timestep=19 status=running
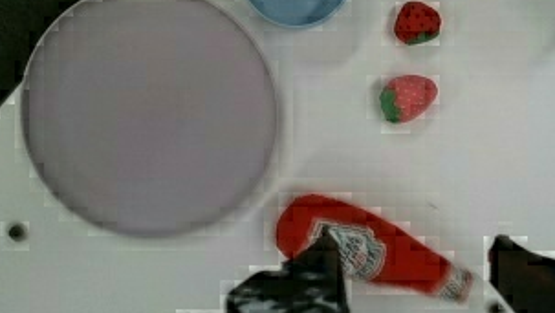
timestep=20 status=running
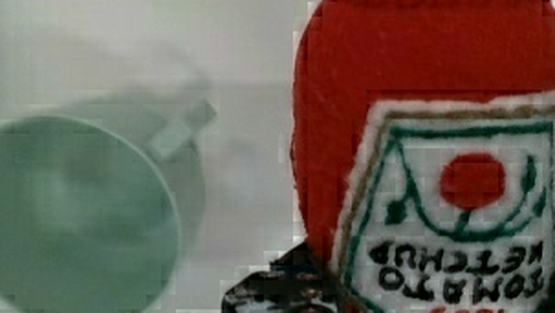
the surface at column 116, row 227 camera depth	320 mm
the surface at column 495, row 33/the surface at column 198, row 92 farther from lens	The surface at column 198, row 92
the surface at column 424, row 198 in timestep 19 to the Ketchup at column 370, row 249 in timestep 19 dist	78 mm
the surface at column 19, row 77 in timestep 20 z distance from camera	320 mm
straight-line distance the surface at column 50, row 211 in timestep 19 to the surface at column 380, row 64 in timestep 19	360 mm
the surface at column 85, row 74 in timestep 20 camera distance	320 mm
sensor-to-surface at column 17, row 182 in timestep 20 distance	307 mm
